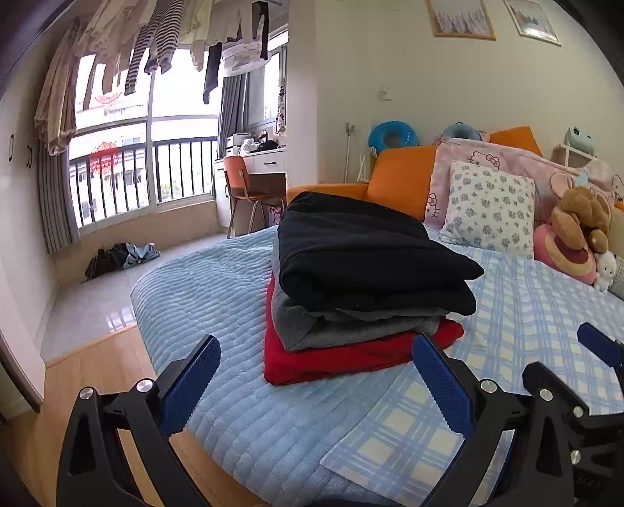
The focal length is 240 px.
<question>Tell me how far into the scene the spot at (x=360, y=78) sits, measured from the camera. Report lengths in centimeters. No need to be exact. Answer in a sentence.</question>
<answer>The depth of the spot at (x=360, y=78) is 128 centimeters.</answer>
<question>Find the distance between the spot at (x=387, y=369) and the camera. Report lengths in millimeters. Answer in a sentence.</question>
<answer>The range from the camera to the spot at (x=387, y=369) is 289 millimeters.</answer>
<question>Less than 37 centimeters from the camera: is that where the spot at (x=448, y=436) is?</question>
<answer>Yes.</answer>
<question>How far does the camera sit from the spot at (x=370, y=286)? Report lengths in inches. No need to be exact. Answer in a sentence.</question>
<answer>The distance from the camera to the spot at (x=370, y=286) is 9 inches.</answer>
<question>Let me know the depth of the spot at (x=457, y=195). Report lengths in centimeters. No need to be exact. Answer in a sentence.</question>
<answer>The camera sees the spot at (x=457, y=195) at a depth of 78 centimeters.</answer>
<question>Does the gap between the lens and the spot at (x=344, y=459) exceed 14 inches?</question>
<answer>No.</answer>
